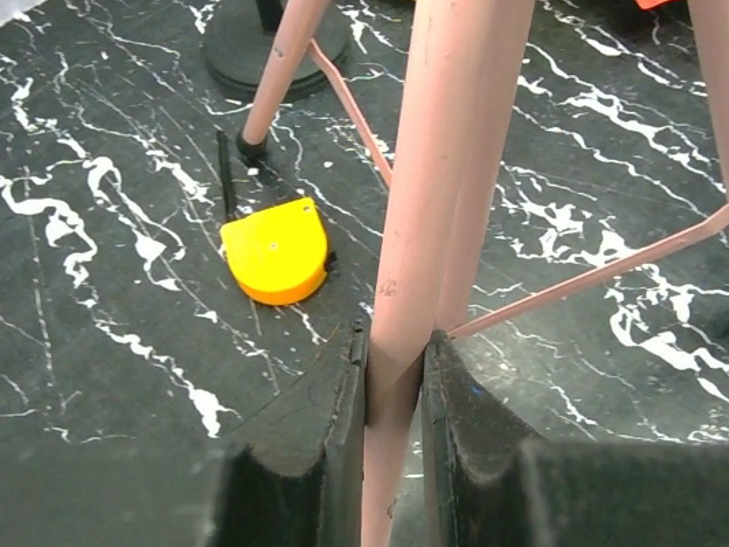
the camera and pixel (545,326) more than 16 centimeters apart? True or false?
True.
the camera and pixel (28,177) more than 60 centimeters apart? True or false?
False.
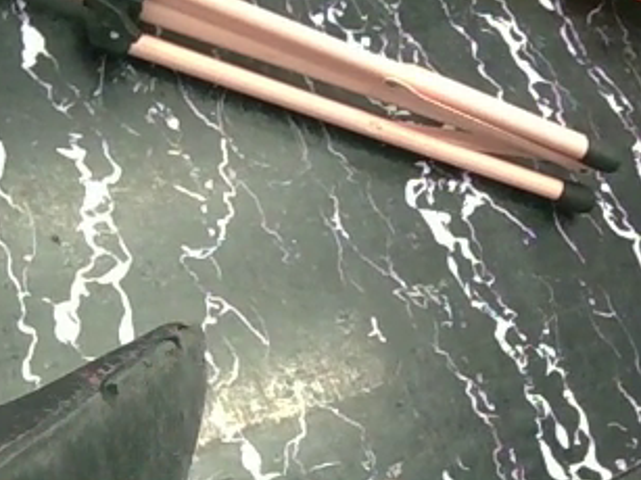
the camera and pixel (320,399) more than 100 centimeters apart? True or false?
False.
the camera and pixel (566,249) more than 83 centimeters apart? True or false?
False.
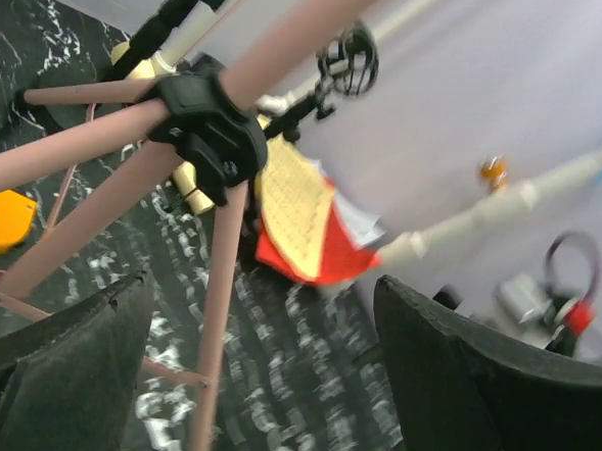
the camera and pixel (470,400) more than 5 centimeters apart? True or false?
True.
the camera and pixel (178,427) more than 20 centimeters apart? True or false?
True.
